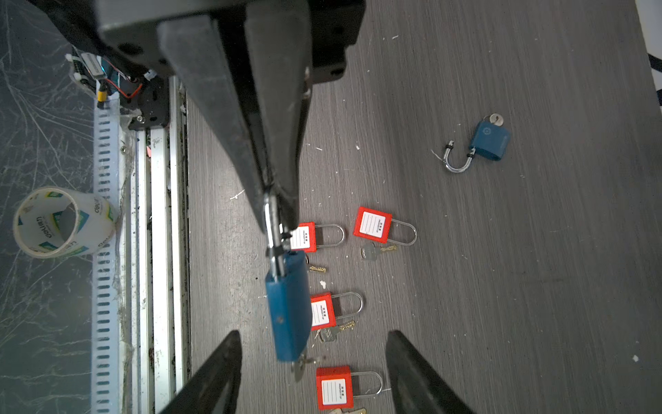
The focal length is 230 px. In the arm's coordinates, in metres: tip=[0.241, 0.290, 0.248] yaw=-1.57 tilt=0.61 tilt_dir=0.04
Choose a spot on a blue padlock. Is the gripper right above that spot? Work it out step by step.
Blue padlock: at (288, 311)
Going straight down, the gripper lands at: (316, 327)
Gap right in the image ~ -0.011 m
Gap up in the image ~ 0.011 m
Image right, in the arm's axes = (cos(yaw), sin(yaw)) = (cos(-1.57), sin(-1.57)) = (0.001, -1.000)
Image up, in the arm's axes = (-sin(yaw), cos(yaw)) = (1.000, 0.001)
Move = gap right * image right + gap up * image up = -0.011 * (0.001, -1.000) + 0.011 * (1.000, 0.001) = (0.011, 0.011) m
New position = tip + move = (0.241, 0.290) + (0.011, 0.011) = (0.252, 0.301) m
Distance to move = sqrt(0.011**2 + 0.011**2) = 0.016 m
Lined up (within 0.02 m)? 0.016 < 0.02, so yes
